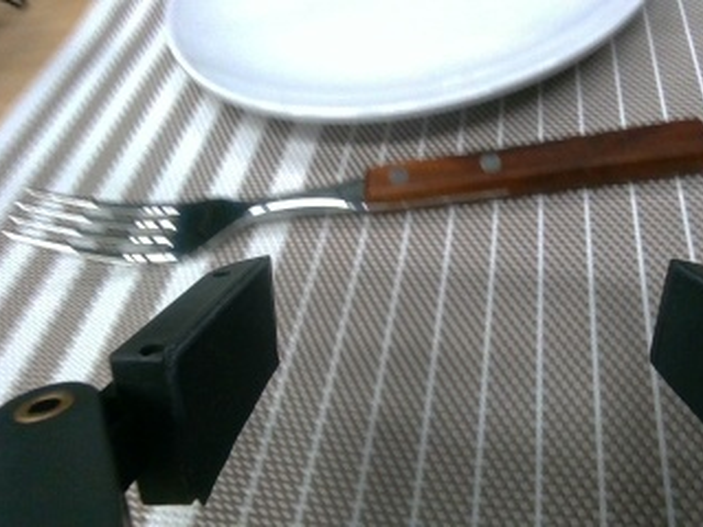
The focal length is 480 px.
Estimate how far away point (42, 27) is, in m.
0.247
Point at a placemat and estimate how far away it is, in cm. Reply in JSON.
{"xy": [471, 407], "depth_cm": 11.1}
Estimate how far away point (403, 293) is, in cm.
13.0
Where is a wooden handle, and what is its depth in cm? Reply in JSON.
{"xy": [657, 150], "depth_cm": 13.0}
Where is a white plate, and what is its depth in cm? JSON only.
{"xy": [306, 60], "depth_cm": 18.8}
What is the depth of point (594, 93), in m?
0.157
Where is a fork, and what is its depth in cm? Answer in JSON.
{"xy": [115, 233], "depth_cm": 15.9}
